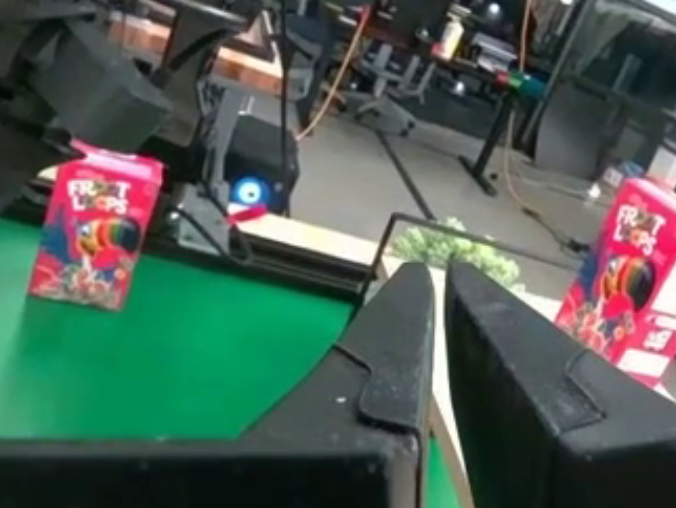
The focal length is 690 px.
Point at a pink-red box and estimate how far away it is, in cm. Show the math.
Location: (108, 185)
Edges: (47, 217), (144, 238)
Size in pixels = √((144 − 47)² + (238 − 217)²) = 99 px
Real size ≈ 7.2 cm
Depth = focal length × real size ÷ size in pixels = 690 × 7.2 ÷ 99 = 50.2 cm
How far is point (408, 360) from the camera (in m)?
0.073
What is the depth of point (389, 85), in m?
4.751
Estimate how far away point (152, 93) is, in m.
0.327
